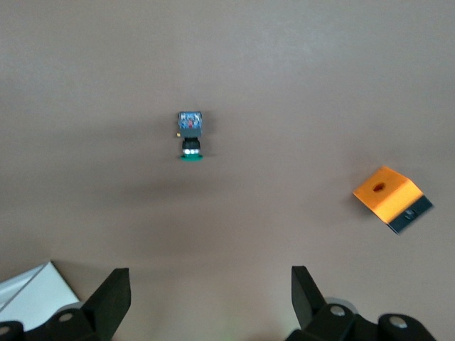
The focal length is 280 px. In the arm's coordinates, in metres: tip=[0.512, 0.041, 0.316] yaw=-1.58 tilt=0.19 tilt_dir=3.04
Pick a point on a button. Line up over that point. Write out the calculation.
Button: pixel (189, 136)
Where the gripper would land: (223, 151)
Offset right in the image: about -0.051 m
Offset up in the image: about 0.032 m
Image right, in the arm's axes = (cos(yaw), sin(yaw)) = (cos(-1.58), sin(-1.58)) = (-0.009, -1.000)
Image up, in the arm's axes = (-sin(yaw), cos(yaw)) = (1.000, -0.009)
Move = offset right * image right + offset up * image up = -0.051 * (-0.009, -1.000) + 0.032 * (1.000, -0.009) = (0.032, 0.051) m
New position = tip + move = (0.512, 0.041) + (0.032, 0.051) = (0.544, 0.092) m
Length of the move = sqrt(0.032^2 + 0.051^2) = 0.060 m
Already lined up (within 0.02 m)? 0.060 >= 0.02, so no
